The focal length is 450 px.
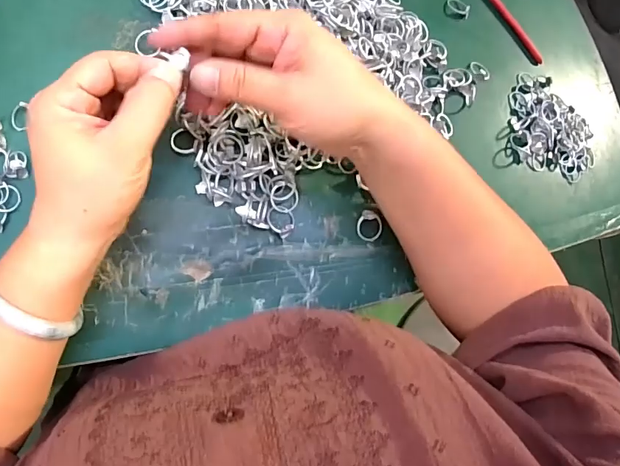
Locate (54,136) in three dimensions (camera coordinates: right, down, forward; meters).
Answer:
(-0.113, -0.046, 0.179)

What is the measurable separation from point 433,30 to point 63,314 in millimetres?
364

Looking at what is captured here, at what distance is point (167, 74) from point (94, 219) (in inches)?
3.15

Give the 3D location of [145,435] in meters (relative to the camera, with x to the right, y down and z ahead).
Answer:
(-0.074, 0.098, 0.192)

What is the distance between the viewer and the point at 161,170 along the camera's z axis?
11.50 inches

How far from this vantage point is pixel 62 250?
19.1cm

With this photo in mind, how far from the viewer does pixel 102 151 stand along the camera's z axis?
0.18 metres

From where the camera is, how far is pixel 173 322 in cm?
28.1

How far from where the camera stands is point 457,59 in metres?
0.36

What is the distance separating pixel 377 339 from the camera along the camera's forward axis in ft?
0.80

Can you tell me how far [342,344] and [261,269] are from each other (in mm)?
82

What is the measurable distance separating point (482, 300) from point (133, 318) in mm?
229

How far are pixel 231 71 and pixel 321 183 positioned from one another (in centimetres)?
12.2

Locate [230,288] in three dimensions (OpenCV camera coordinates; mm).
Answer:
(-52, 37, 296)

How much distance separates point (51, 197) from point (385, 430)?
0.19 m

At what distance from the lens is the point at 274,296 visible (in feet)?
0.99

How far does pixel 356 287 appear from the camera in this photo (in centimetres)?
31.9

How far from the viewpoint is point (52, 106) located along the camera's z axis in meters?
0.18
